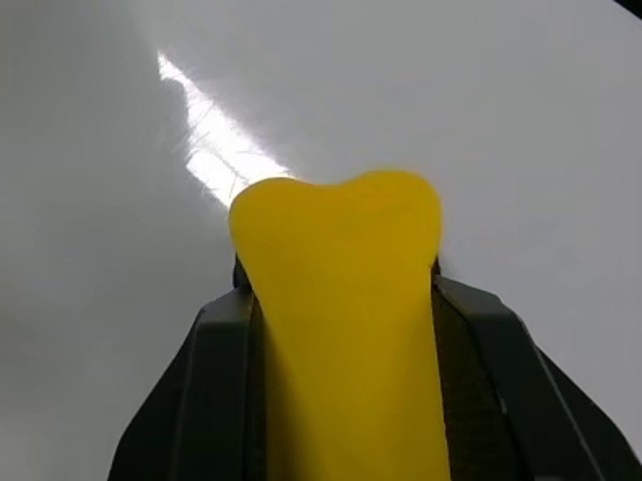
From the camera's point of view, how much farther is the point at (321,103) than the point at (412,270)? Answer in a sentence. The distance from the camera to the point at (321,103) exceeds that to the point at (412,270) by 1.6 in.
how far away is the point at (477,411) from the camera in this shot
Answer in a sentence. The range from the camera to the point at (477,411) is 2.9 in.
Camera-to-point at (577,446) range? Answer in a sentence. Along the camera's viewing axis, the point at (577,446) is 2.5 in out.
The point at (207,39) or the point at (571,462): which one is nearer the camera? Answer in a sentence. Between the point at (207,39) and the point at (571,462), the one that comes first in depth is the point at (571,462).
